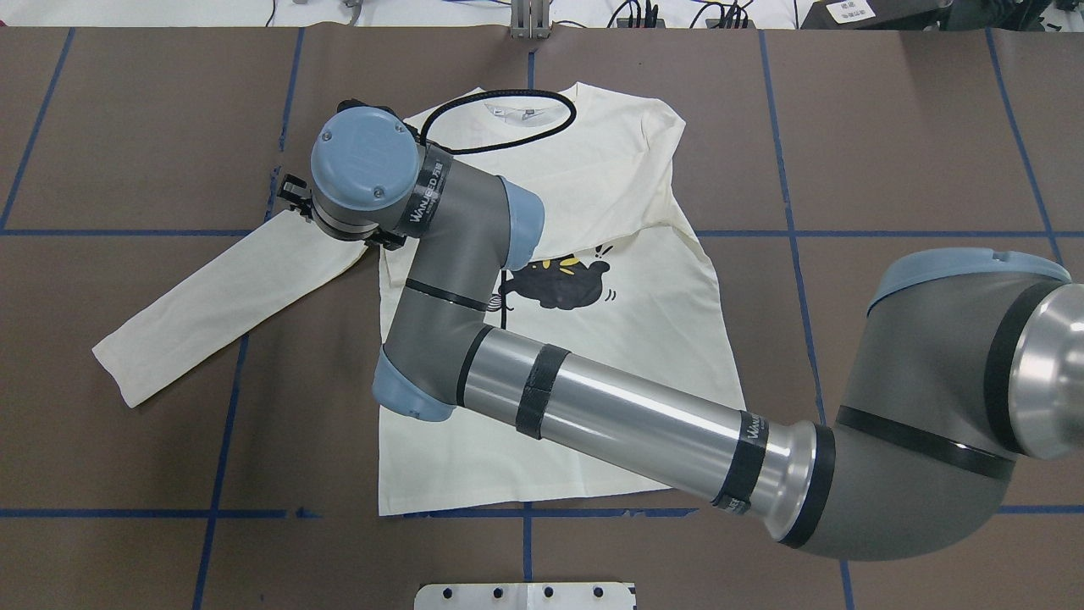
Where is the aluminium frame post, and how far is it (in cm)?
(528, 19), 99.1 cm
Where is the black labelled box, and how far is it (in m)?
(826, 14), 1.113 m
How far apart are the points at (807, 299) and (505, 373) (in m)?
0.573
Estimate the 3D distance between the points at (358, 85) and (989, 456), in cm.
97.3
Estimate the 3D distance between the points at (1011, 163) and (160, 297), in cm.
132.6
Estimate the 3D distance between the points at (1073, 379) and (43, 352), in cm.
111.1
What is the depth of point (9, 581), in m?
0.714
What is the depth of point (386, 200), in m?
0.451
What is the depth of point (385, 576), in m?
0.731
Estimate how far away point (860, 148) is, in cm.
96.5
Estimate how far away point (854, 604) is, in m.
0.730
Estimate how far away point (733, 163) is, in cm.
94.6
